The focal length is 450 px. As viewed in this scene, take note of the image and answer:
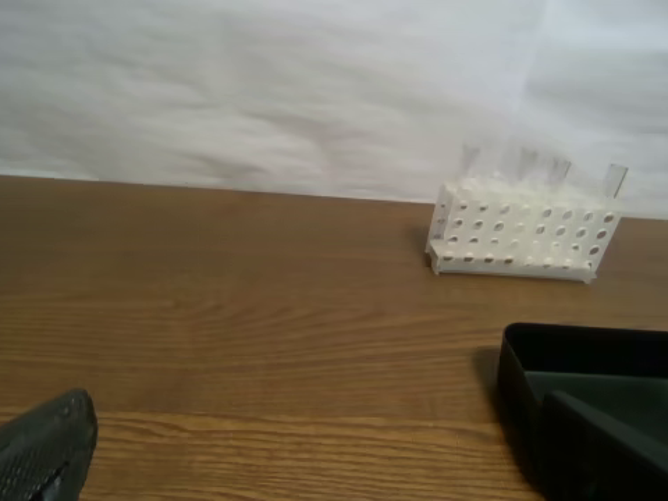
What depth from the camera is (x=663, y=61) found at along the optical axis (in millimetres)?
577

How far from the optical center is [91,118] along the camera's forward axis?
56.8 cm

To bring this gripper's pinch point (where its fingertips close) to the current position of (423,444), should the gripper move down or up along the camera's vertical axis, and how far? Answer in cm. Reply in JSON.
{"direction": "down", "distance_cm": 9.2}

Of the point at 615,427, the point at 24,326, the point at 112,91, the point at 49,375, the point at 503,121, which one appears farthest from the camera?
the point at 503,121

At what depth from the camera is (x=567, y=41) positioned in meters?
0.557

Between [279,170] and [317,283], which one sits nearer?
[317,283]

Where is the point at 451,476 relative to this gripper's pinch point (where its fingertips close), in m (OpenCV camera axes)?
(0.077, 0.104, 0.184)

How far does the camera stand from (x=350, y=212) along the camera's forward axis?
596 mm

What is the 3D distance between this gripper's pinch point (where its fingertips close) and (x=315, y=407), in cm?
23.0

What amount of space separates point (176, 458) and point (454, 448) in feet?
0.582

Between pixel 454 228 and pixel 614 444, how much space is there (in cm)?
39.0

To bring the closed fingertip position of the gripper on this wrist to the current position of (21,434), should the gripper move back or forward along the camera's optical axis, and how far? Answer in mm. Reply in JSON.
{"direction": "back", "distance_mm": 24}

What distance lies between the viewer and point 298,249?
19.62 inches

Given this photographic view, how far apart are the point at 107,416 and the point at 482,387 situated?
0.883 feet

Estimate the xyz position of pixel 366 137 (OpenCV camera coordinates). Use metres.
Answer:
(0.043, -0.151, 0.604)

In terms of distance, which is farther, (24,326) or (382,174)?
(382,174)

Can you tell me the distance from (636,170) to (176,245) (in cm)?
63.0

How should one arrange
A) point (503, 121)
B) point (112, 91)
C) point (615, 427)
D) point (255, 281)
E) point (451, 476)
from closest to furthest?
point (615, 427)
point (451, 476)
point (255, 281)
point (112, 91)
point (503, 121)

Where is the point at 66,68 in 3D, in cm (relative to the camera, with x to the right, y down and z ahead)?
(-33.0, -22.4, 53.6)

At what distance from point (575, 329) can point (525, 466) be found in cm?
11.8

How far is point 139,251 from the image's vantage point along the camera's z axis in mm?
461

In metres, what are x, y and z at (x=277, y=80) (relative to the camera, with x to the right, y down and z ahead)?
(-0.071, -0.213, 0.560)

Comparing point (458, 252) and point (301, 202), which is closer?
point (458, 252)

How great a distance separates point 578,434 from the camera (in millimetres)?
84

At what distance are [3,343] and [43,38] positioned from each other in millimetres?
387

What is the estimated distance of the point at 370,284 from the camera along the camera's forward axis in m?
0.453

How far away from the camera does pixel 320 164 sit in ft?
2.033
